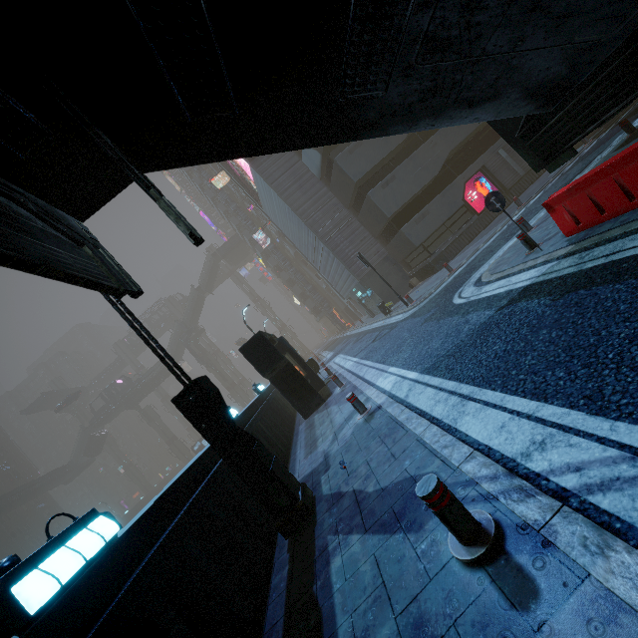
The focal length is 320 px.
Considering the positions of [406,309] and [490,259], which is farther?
[406,309]

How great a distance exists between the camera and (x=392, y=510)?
3.83 meters

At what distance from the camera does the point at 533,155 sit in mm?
5262

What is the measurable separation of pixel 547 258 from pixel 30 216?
29.7 ft

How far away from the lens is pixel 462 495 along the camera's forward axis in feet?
10.5

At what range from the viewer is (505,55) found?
11.3 feet

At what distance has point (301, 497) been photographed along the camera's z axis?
538 cm

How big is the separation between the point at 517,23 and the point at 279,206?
80.2 ft

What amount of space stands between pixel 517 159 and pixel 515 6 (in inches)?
850

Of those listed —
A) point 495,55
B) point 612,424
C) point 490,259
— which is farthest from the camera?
point 490,259

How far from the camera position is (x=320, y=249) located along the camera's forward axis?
25.7m

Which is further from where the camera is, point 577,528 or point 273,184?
point 273,184

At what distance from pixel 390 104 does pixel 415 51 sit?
685 mm

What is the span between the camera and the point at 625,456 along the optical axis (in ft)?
7.59

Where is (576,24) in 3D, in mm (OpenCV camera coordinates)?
(2597, -2969, 3215)

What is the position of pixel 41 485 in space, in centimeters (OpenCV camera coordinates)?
(-4357, 2620, 5006)

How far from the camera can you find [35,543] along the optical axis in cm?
5203

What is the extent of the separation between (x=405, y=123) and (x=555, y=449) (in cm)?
414

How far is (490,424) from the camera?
3770mm

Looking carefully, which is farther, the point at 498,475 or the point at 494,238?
the point at 494,238

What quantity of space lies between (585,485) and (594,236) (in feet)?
18.1

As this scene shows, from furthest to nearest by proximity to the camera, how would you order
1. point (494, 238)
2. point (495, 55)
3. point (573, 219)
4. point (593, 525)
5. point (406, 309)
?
point (406, 309) > point (494, 238) > point (573, 219) > point (495, 55) > point (593, 525)

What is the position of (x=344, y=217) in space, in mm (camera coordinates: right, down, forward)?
(1879, -7479, 23578)
